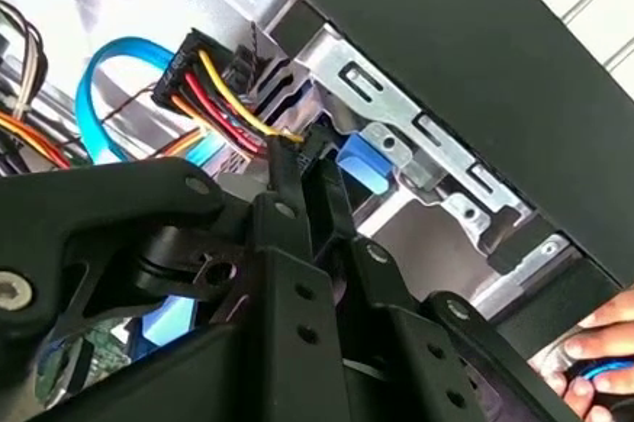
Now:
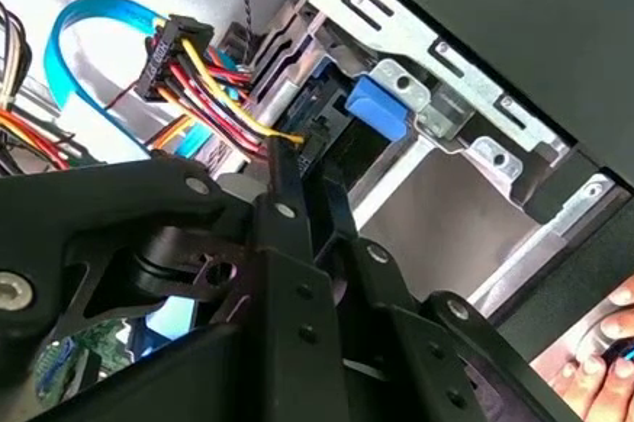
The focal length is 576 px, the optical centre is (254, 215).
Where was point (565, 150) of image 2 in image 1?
[527, 212]
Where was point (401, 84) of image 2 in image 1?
[387, 144]
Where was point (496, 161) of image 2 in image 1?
[467, 215]
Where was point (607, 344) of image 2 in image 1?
[569, 362]
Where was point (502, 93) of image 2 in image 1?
[475, 162]
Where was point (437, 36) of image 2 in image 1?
[420, 111]
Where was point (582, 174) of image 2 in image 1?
[541, 234]
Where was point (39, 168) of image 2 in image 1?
[45, 168]
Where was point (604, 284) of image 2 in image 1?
[554, 330]
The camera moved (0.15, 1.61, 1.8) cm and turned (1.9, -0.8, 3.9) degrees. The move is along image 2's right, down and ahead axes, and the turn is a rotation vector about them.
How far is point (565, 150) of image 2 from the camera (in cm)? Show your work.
Same point in image 1: (527, 212)
Lens distortion: small
With the camera's turn undone = (527, 212) rotated by (-1.9, 0.8, -3.9) degrees = (537, 212)
Parallax in y = 212 - 150 = 62 px
Pixels from centre = 212 - 215 = -3 px
Depth = (focal length × move down - pixels from centre × move ahead) / parallax = (576 × 1.61 - (-3) × 1.8) / 62 = (927.36 - (-5.4)) / 62 = 932.76 / 62 = 15.0 cm
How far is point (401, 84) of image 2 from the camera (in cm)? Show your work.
Same point in image 1: (387, 144)
Lens distortion: small
With the camera's turn undone = (387, 144) rotated by (-1.9, 0.8, -3.9) degrees = (390, 154)
Parallax in y = 154 - 84 = 70 px
Pixels from centre = 154 - 215 = -61 px
Depth = (focal length × move down - pixels from centre × move ahead) / parallax = (576 × 1.61 - (-61) × 1.8) / 70 = (927.36 - (-109.8)) / 70 = 1037.16 / 70 = 14.8 cm
